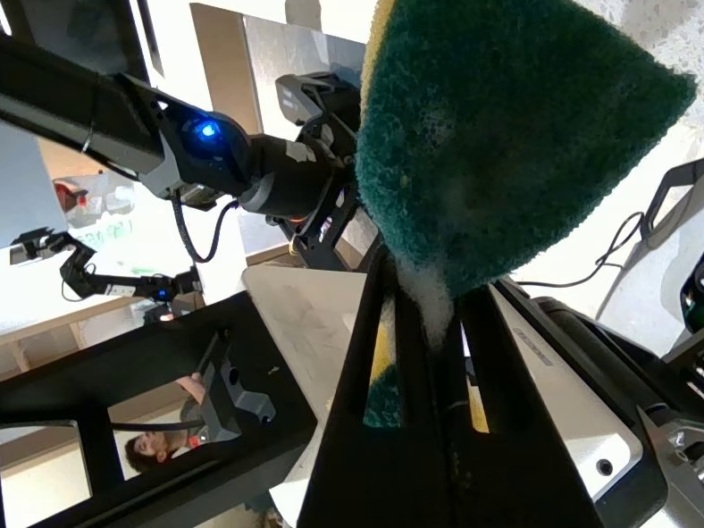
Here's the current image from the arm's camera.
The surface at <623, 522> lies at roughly 36 centimetres from the camera.
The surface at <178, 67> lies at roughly 129 centimetres from the camera.
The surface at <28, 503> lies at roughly 345 centimetres from the camera.
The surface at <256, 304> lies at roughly 30 centimetres from the camera.
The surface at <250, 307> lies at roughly 30 centimetres from the camera.
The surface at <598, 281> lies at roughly 115 centimetres from the camera.
